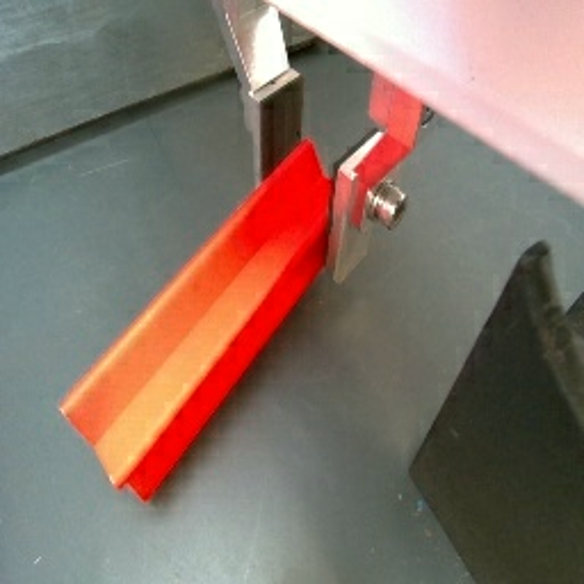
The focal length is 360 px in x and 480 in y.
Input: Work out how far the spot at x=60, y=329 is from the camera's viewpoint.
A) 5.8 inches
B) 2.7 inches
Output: A
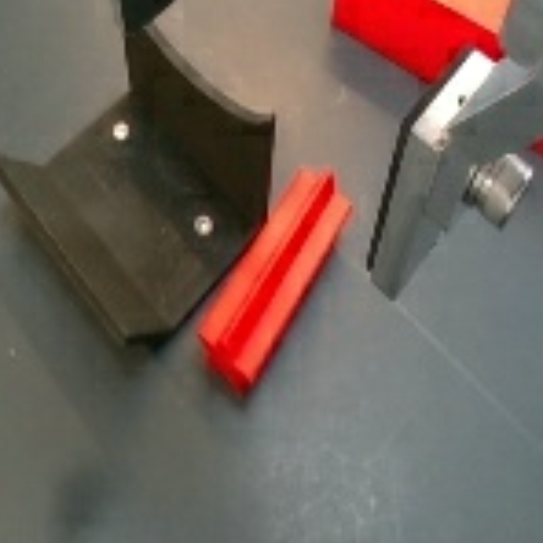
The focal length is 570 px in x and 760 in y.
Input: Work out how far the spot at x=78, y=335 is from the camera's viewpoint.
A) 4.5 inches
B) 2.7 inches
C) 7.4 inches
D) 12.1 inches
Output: D
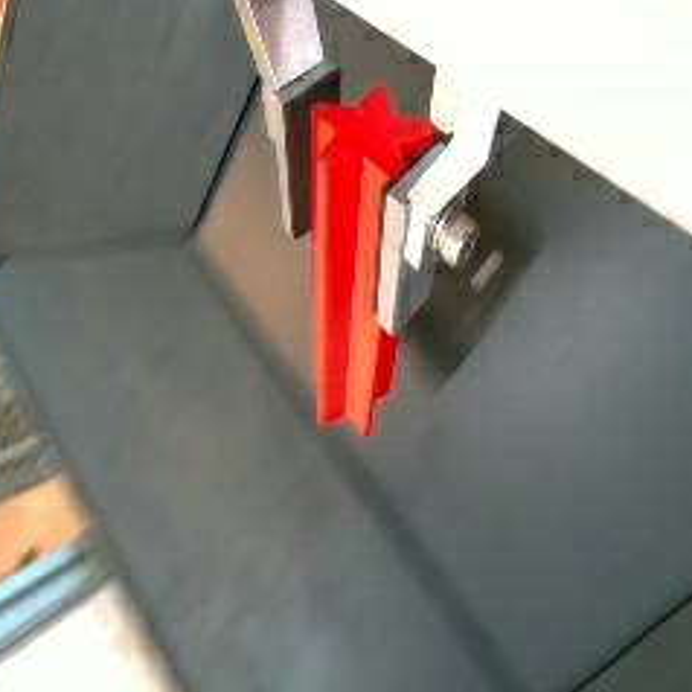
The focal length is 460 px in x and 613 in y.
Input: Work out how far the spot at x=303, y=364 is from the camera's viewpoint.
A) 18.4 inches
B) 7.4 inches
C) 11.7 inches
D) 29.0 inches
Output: A
